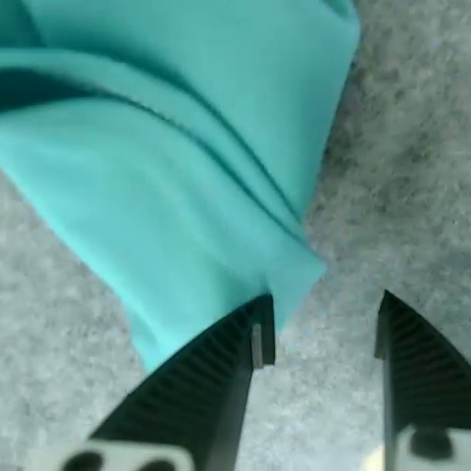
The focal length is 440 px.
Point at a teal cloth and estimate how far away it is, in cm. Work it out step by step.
Location: (173, 167)
Edges: (15, 185), (313, 185)
Size in pixels = 313 − 15 = 298 px
Physical size ≈ 9.2 cm
Depth = focal length × physical size ÷ size in pixels = 440 × 9.2 ÷ 298 = 13.6 cm
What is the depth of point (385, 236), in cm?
16.3
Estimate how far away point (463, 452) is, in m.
0.072
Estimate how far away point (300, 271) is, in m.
0.152
